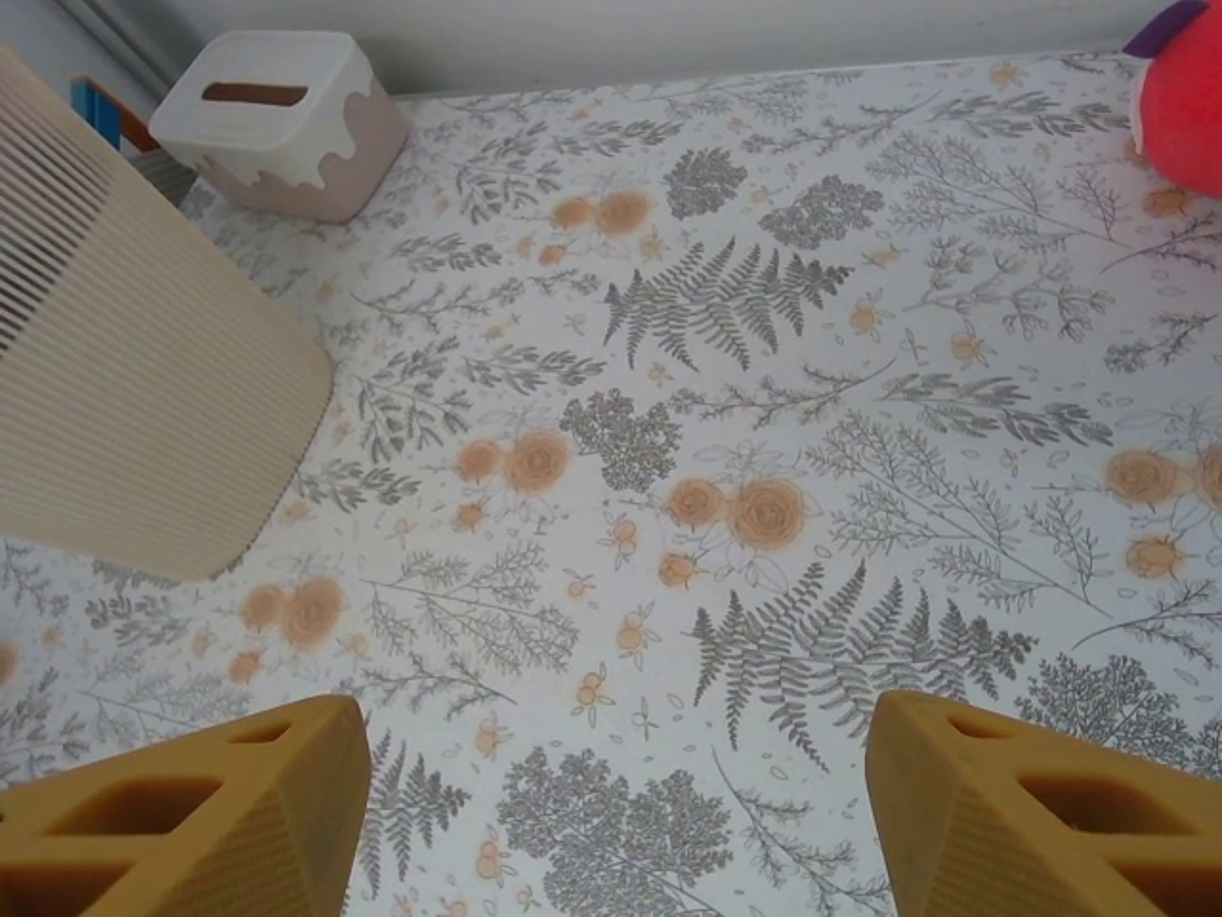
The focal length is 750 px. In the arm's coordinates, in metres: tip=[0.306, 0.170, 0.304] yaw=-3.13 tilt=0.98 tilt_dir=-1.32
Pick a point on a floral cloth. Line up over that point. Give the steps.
Floral cloth: pixel (770, 402)
Going straight down, the gripper lands at: (833, 814)
Error right in the picture ≈ -0.006 m
Error up in the picture ≈ 0.214 m
Picture right, in the arm's axes = (cos(yaw), sin(yaw)) = (cos(-3.13), sin(-3.13)) = (-1.000, -0.012)
Picture up, in the arm's axes = (-sin(yaw), cos(yaw)) = (0.012, -1.000)
Move = error right · picture right + error up · picture up = -0.006 · (-1.000, -0.012) + 0.214 · (0.012, -1.000) = (0.009, -0.214) m
Goal = tip + move = (0.306, 0.170) + (0.009, -0.214) = (0.315, -0.044) m
Length of the move = √(0.009² + (-0.214)²) = 0.214 m
Lined up to begin with (within 0.02 m)? 0.214 ≥ 0.02, so no
